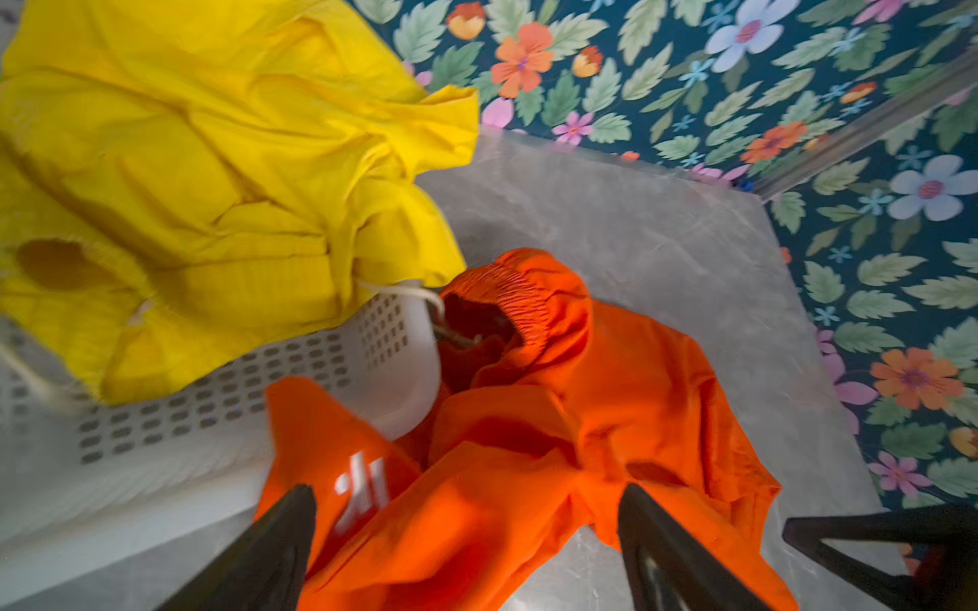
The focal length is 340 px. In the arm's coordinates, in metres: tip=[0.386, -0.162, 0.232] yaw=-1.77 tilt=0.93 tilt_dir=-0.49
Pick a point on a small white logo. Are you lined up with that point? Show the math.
Small white logo: pixel (361, 503)
Spot straight below the gripper: (408, 490)
Error right in the image ~ -0.021 m
Error up in the image ~ -0.004 m
Image right, in the arm's axes = (cos(yaw), sin(yaw)) = (cos(-1.77), sin(-1.77)) = (-0.198, -0.980)
Image up, in the arm's axes = (-sin(yaw), cos(yaw)) = (0.980, -0.198)
Move = error right * image right + error up * image up = -0.021 * (-0.198, -0.980) + (-0.004) * (0.980, -0.198) = (0.000, 0.021) m
Target = tip + move = (0.386, -0.162) + (0.000, 0.021) = (0.386, -0.141) m
Distance to move = sqrt(0.000**2 + 0.021**2) = 0.021 m
Lined up (within 0.02 m)? 0.021 >= 0.02, so no
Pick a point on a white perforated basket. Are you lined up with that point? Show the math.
White perforated basket: pixel (174, 448)
Spot straight below the gripper: (408, 490)
Error right in the image ~ -0.138 m
Error up in the image ~ 0.023 m
Image right, in the arm's axes = (cos(yaw), sin(yaw)) = (cos(-1.77), sin(-1.77)) = (-0.198, -0.980)
Image up, in the arm's axes = (-sin(yaw), cos(yaw)) = (0.980, -0.198)
Move = error right * image right + error up * image up = -0.138 * (-0.198, -0.980) + 0.023 * (0.980, -0.198) = (0.050, 0.131) m
Target = tip + move = (0.386, -0.162) + (0.050, 0.131) = (0.436, -0.031) m
Distance to move = sqrt(0.050**2 + 0.131**2) = 0.140 m
Lined up (within 0.02 m)? 0.140 >= 0.02, so no
